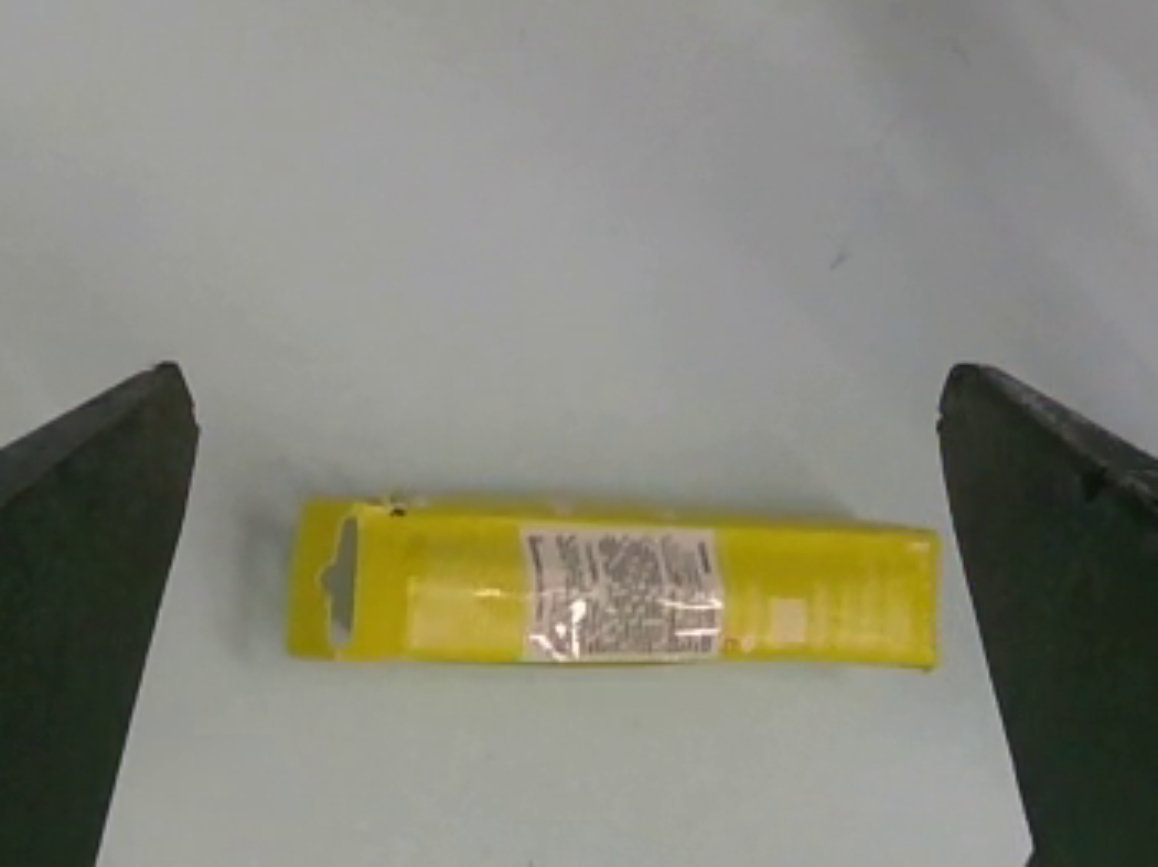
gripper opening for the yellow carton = 1.5in
